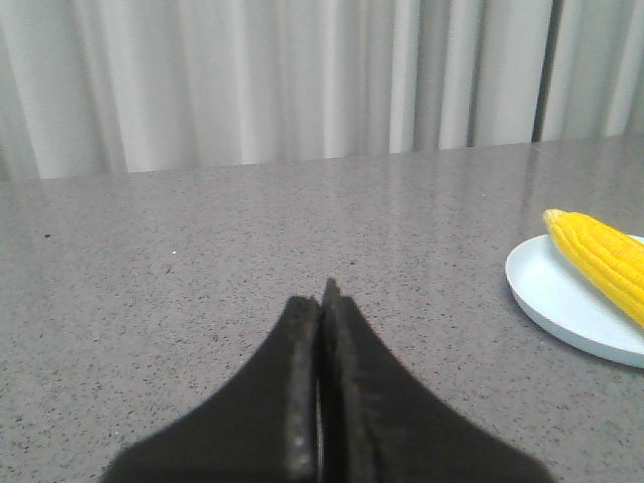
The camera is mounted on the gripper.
> The spot at (10, 131) is less than 50 inches from camera, true? Return a boolean.
True
> From where the camera stands, is the spot at (246, 460) or the spot at (555, 137) closer? Use a full sentence.
Of the spot at (246, 460) and the spot at (555, 137), the shallower in depth is the spot at (246, 460).
> Tell me how far it is between the spot at (35, 180) and the spot at (10, 131). Use inches. Use a full sentence.
In the real scene, the spot at (35, 180) and the spot at (10, 131) are separated by 3.1 inches, point to point.
> I'd like the distance from the camera to the spot at (534, 229). Use inches. Use a full sentence.
Measured from the camera, the spot at (534, 229) is 21.1 inches away.
> From where this photo was taken, how far away is the spot at (35, 180)? Use inches. Use a full sentence.
Relative to the camera, the spot at (35, 180) sits at a depth of 29.3 inches.
